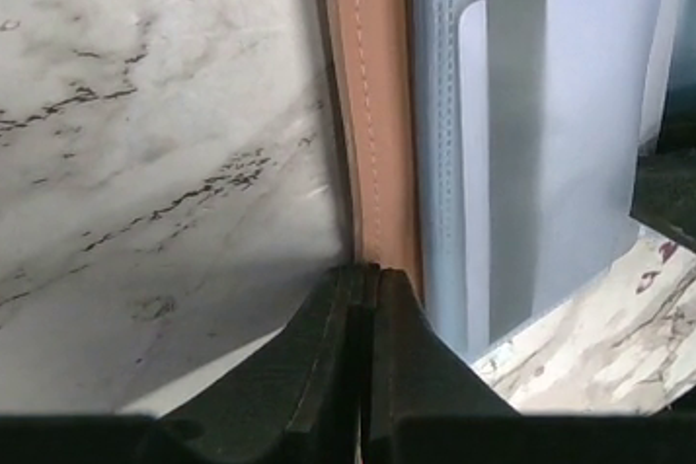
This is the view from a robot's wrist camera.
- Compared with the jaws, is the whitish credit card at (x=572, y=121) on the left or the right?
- right
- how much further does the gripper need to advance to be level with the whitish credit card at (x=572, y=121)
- 0.026 m
